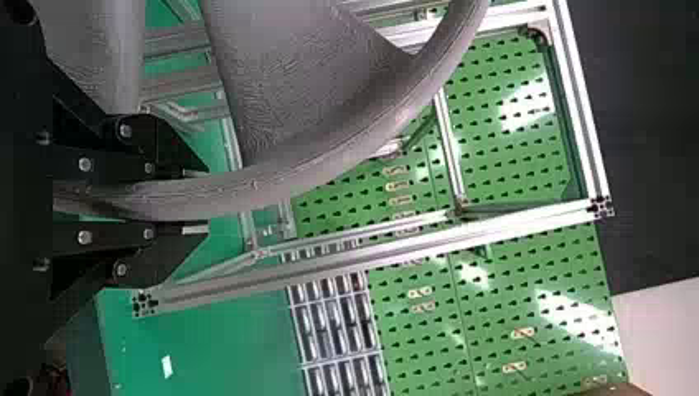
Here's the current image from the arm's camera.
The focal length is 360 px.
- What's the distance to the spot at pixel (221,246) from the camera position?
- 56.5 cm, roughly.
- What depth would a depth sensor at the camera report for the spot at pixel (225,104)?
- It's 45.9 cm away.
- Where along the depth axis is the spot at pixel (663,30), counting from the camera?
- The spot at pixel (663,30) sits about 127.3 cm away.
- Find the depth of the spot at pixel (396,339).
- It's about 113.9 cm away.
